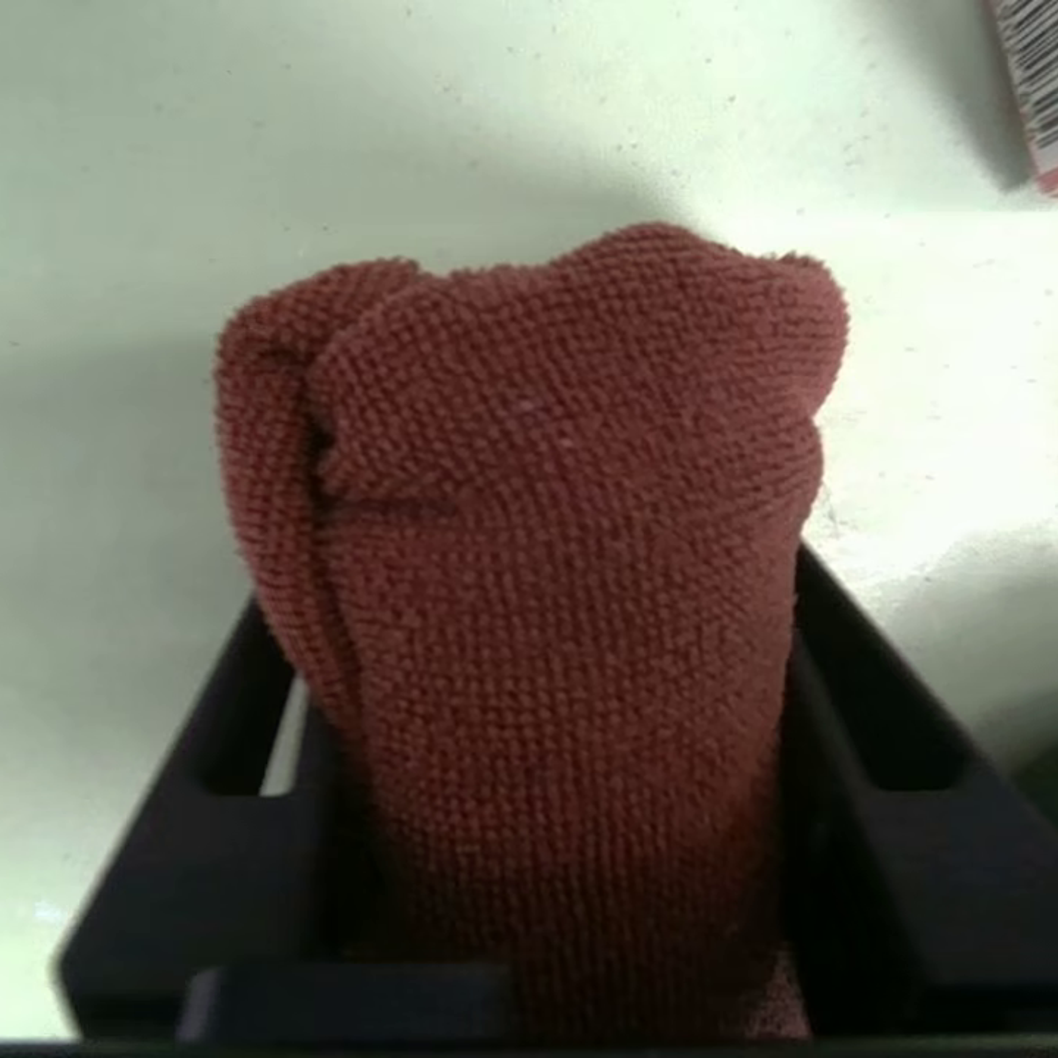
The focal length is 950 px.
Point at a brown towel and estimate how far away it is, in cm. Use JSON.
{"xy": [545, 515], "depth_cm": 8.3}
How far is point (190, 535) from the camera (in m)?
0.148
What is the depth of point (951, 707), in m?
0.153
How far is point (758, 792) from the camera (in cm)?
9.4
